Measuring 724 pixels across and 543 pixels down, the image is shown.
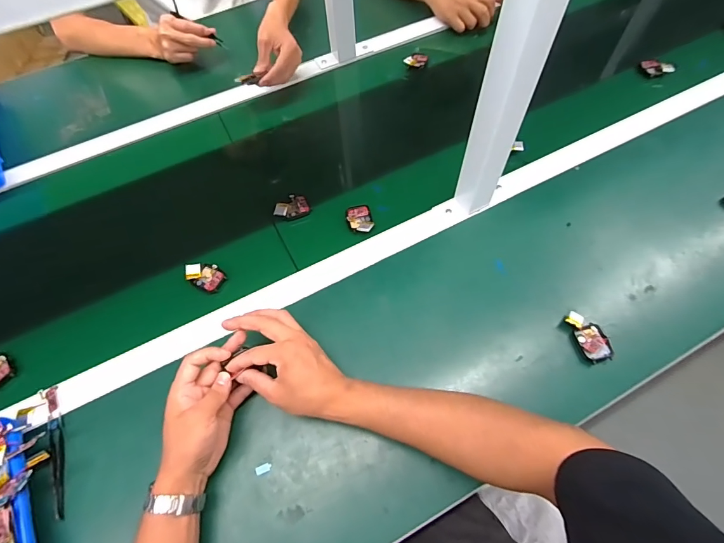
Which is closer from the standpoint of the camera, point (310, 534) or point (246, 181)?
point (310, 534)

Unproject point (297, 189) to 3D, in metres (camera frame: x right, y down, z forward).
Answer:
(-0.206, -0.262, 1.224)

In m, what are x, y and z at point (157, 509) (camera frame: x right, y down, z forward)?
(-0.193, 0.225, 0.360)

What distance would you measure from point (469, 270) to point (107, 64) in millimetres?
942

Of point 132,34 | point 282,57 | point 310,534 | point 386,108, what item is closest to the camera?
point 310,534

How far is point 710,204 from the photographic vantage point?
0.55 meters

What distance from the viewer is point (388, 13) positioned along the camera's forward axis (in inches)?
35.86

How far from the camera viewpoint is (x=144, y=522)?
35.8cm

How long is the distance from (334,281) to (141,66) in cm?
79.3

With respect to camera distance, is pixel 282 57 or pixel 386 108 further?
pixel 386 108

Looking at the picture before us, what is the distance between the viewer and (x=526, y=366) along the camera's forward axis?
18.28 inches

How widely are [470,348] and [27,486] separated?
1.661 ft

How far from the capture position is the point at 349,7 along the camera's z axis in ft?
2.20

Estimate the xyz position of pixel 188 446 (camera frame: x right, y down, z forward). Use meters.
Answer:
(-0.171, 0.172, 0.375)

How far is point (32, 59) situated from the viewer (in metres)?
1.77

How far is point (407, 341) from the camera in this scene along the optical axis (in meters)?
0.50

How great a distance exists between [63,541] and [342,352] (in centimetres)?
35.4

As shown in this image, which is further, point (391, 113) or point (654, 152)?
point (391, 113)

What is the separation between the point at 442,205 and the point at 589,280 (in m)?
0.23

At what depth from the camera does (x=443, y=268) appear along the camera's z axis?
0.53m

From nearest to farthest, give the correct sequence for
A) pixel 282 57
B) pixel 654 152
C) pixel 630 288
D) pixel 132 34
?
pixel 630 288, pixel 654 152, pixel 282 57, pixel 132 34

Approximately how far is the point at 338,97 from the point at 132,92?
0.52 metres

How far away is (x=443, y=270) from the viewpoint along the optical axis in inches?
20.73
